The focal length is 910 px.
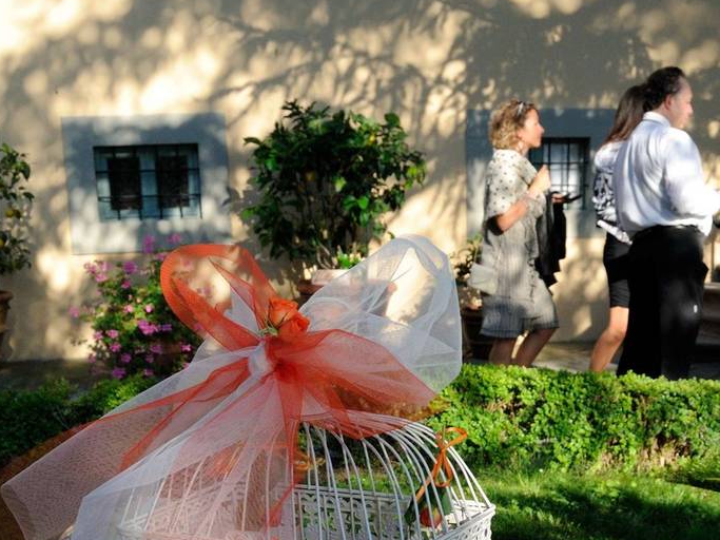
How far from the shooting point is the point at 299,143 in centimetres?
737

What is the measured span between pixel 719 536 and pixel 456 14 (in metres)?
6.24

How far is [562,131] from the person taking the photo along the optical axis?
8.32 meters

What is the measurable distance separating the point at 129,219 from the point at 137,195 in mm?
251

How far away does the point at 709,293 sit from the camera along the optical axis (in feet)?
27.3

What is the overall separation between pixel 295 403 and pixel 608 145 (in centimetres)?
378

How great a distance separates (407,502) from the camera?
7.63 ft

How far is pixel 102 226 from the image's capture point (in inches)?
315

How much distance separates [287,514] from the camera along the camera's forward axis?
215cm

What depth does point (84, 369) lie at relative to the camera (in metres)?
7.68

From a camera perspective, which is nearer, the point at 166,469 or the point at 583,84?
the point at 166,469

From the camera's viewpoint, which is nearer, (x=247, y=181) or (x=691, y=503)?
(x=691, y=503)

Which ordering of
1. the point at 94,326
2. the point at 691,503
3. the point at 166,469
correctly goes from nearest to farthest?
the point at 166,469, the point at 691,503, the point at 94,326

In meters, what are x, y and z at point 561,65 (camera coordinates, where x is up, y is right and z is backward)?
(1.86, 1.84, -8.29)

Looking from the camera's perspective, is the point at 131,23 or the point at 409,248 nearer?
the point at 409,248

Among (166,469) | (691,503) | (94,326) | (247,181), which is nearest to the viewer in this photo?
(166,469)

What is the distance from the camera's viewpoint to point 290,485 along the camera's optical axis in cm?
200

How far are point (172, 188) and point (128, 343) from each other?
77.9 inches

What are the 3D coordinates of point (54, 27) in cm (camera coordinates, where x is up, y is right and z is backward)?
(203, -257, -784)

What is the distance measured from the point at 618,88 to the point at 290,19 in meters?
3.05

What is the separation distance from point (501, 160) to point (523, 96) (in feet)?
10.2

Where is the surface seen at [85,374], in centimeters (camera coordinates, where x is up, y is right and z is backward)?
(-85, -222, -747)

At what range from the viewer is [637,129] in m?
4.79
